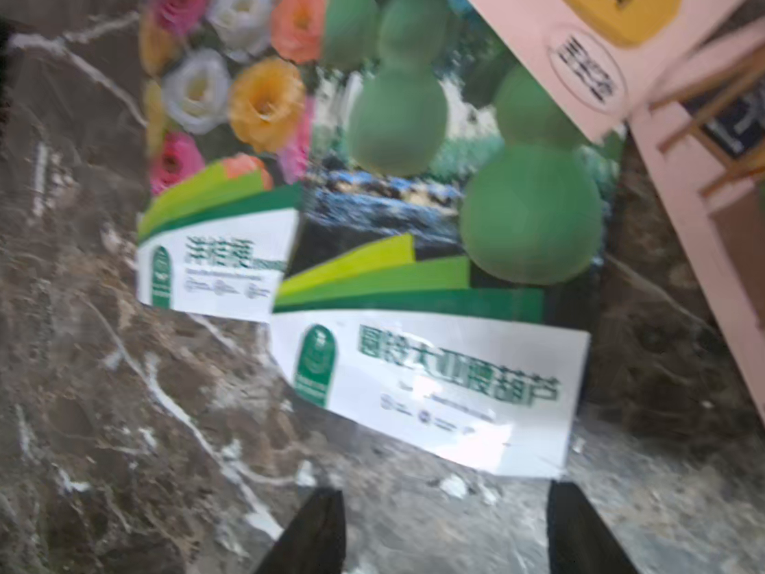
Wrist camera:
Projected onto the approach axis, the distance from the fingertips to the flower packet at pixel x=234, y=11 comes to 6.2 inches.
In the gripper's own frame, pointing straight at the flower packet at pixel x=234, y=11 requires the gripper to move up.
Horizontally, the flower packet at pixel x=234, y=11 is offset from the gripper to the left.
